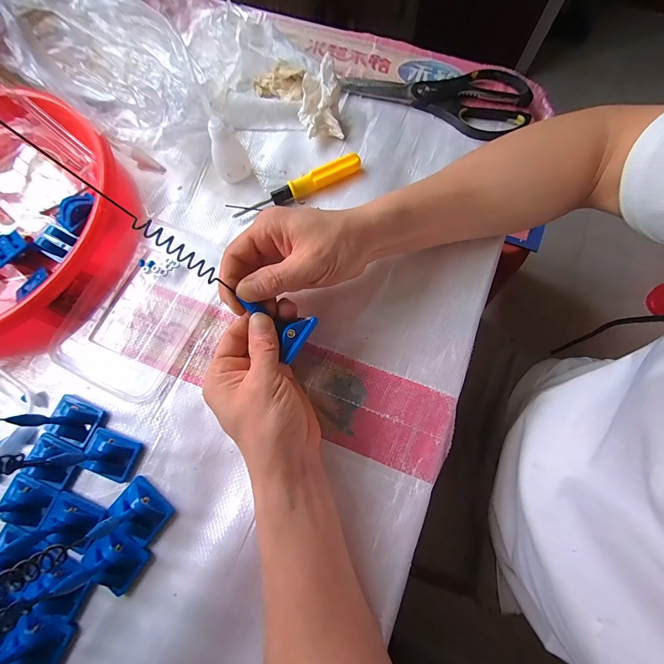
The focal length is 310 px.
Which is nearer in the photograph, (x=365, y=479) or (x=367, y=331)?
(x=365, y=479)

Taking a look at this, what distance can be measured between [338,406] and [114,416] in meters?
0.203

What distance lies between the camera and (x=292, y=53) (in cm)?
36.5

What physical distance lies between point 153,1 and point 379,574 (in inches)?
26.58

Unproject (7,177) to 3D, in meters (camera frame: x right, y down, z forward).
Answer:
(-0.365, -0.175, 0.349)

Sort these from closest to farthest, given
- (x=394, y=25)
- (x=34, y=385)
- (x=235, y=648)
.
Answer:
(x=235, y=648) → (x=34, y=385) → (x=394, y=25)

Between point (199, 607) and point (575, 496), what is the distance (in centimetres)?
30.5

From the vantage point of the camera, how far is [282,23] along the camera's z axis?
1.358 ft

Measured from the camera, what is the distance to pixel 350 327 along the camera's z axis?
0.298m

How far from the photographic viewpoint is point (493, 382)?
1.607 feet

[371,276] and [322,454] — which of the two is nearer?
[322,454]

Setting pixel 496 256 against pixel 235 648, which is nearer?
pixel 235 648

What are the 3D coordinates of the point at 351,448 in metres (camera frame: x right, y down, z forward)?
(0.017, 0.100, 0.266)

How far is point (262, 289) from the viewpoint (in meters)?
0.228

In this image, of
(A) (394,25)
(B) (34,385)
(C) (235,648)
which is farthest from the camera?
(A) (394,25)

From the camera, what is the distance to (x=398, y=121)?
357mm

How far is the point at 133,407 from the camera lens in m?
0.282

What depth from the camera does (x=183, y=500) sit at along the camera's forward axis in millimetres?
261

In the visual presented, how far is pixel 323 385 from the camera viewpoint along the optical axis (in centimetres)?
27.9

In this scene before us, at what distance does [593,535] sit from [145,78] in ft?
1.838

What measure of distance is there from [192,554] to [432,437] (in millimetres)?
216

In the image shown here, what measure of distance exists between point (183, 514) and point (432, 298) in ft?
0.951

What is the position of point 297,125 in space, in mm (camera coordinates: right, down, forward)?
(-40, -239, 359)
